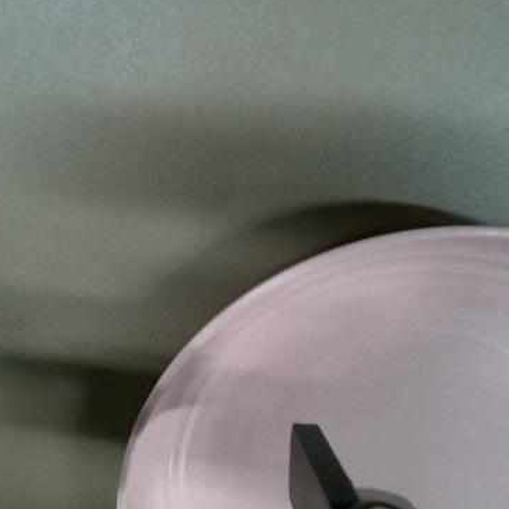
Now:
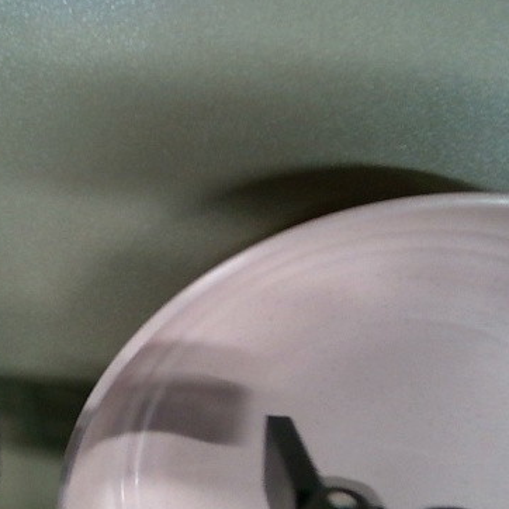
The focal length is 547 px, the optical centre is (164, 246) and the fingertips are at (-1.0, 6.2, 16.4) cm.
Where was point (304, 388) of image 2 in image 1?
[328, 391]
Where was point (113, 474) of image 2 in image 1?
[162, 471]
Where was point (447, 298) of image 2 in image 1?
[450, 314]
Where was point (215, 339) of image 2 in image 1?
[252, 348]
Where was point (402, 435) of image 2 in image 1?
[413, 433]
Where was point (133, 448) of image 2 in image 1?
[179, 446]
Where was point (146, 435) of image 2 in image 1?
[192, 433]
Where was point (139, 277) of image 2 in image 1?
[189, 296]
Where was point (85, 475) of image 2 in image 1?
[141, 470]
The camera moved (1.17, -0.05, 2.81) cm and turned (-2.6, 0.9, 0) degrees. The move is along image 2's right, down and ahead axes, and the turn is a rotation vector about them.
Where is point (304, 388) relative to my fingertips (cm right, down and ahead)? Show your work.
Same point in image 1: (328, 391)
Lens distortion: small
With the camera's turn undone = (328, 391) rotated by (2.6, -0.9, 0) degrees = (317, 364)
Shift in y = 364 - 388 = -24 px
Pixels from centre = 364 - 246 = 118 px
Depth = (focal length · move down - pixels from centre · move ahead) / shift = (547 · (-0.05) - 118 · 2.81) / (-24) = (-27.35 - 331.58) / (-24) = -358.93 / (-24) = 15.0 cm
Right of the camera = (x - centre x) · depth / focal length = (304 - 164) · 15.0 / 547 = 3.8 cm
Down from the camera = (y - centre y) · depth / focal length = (388 - 246) · 15.0 / 547 = 3.9 cm
Offset = (right, down, depth) - fingertips = (3.8, 3.9, 15.0) - (-1.0, 6.2, 16.4) = (4.8, -2.3, -1.4) cm
Would the fingertips close on that exact spot? no
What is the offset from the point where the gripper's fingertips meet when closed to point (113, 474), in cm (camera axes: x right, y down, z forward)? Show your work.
Same point in image 1: (162, 471)
Lens distortion: small
With the camera's turn undone = (162, 471) rotated by (2.6, -0.9, 0) degrees = (154, 443)
Shift in x = 154 - 113 = 41 px
Pixels from centre = 154 - 164 = -10 px
Depth = (focal length · move right - pixels from centre · move ahead) / shift = (547 · 1.17 - (-10) · 2.81) / 41 = (639.99 - (-28.1)) / 41 = 668.09 / 41 = 16.3 cm
Right of the camera = (x - centre x) · depth / focal length = (113 - 164) · 16.3 / 547 = -1.5 cm
Down from the camera = (y - centre y) · depth / focal length = (474 - 246) · 16.3 / 547 = 6.8 cm
Offset = (right, down, depth) - fingertips = (-1.5, 6.8, 16.3) - (-1.0, 6.2, 16.4) = (-0.5, 0.6, -0.1) cm
Would the fingertips close on that exact spot? yes
